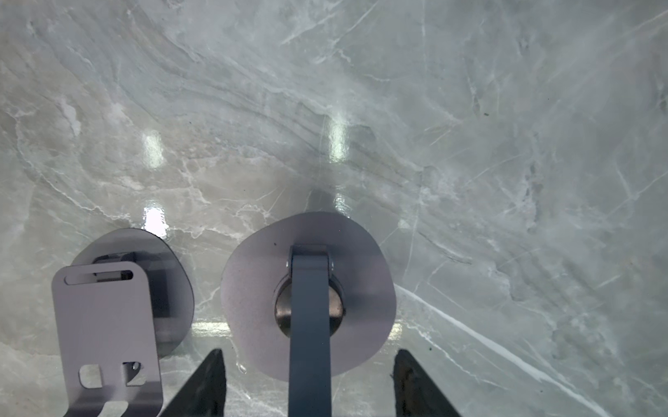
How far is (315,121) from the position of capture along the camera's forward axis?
0.572ft

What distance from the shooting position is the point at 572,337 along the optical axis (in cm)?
18.3

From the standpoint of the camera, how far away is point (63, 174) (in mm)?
168

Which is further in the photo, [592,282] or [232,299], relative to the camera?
[592,282]

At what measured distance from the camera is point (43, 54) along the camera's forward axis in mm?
166

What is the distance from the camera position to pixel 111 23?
0.168 metres

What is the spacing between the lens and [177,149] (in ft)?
0.561

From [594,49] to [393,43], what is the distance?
0.119 metres

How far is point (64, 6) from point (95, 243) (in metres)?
0.147

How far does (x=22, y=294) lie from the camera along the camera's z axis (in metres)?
0.168

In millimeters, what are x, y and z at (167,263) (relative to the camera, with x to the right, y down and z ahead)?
(-109, 33, 171)

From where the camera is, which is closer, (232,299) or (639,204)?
(232,299)

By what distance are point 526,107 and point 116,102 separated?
0.849 feet

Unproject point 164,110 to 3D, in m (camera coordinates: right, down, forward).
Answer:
(-0.111, -0.060, 0.170)

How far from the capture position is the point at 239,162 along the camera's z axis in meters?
0.173

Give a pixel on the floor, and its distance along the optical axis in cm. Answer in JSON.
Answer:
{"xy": [479, 136], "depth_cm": 17.8}

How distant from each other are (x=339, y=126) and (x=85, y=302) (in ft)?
0.592

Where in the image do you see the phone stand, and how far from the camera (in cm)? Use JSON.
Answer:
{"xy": [360, 300], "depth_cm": 14.7}
